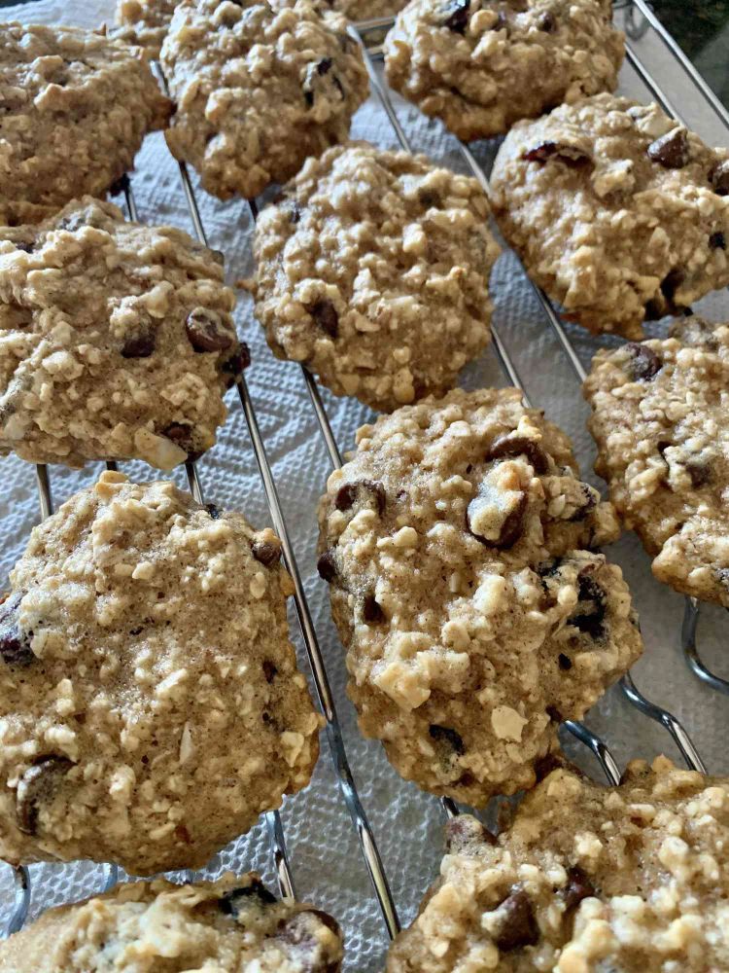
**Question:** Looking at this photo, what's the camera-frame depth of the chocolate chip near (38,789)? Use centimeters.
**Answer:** around 19.5 centimeters

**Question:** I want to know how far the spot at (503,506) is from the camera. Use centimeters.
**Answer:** around 21.2 centimeters

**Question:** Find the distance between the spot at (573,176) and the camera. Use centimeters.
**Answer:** around 24.9 centimeters

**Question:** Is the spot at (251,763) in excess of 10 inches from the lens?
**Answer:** no

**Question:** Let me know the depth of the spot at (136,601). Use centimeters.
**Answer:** around 20.7 centimeters

